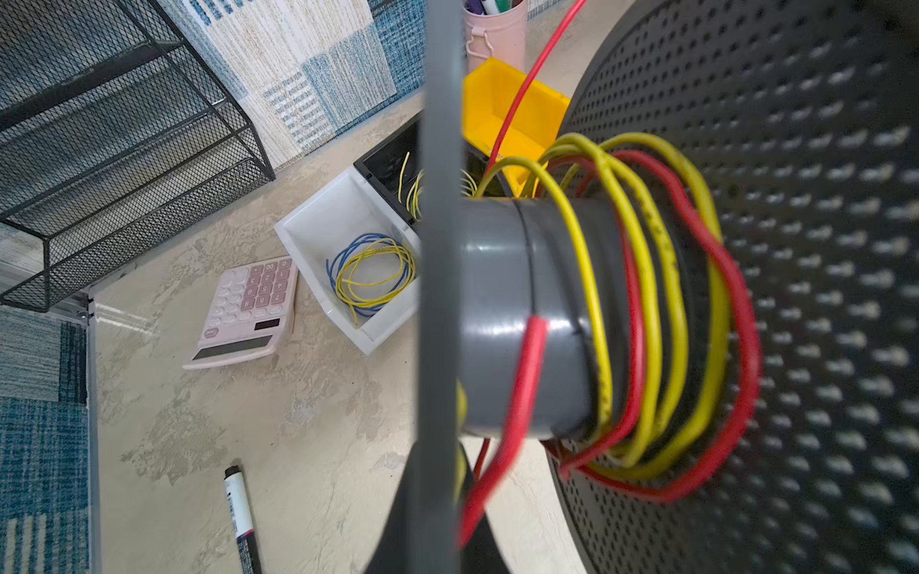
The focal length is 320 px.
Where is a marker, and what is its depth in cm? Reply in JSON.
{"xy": [240, 515], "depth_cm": 32.9}
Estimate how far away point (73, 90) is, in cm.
31.5
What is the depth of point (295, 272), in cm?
43.8
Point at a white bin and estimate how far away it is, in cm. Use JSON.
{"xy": [346, 210], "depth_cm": 42.9}
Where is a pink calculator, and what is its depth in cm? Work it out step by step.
Position in the image: (250, 314)
Edges: (230, 364), (274, 259)
Span in pixels = √((274 - 230)² + (364 - 259)²) = 114 px
Real span ≈ 14.4 cm
Depth = focal length · real span / span in pixels = 320 · 14.4 / 114 = 40.4 cm
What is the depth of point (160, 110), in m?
0.427
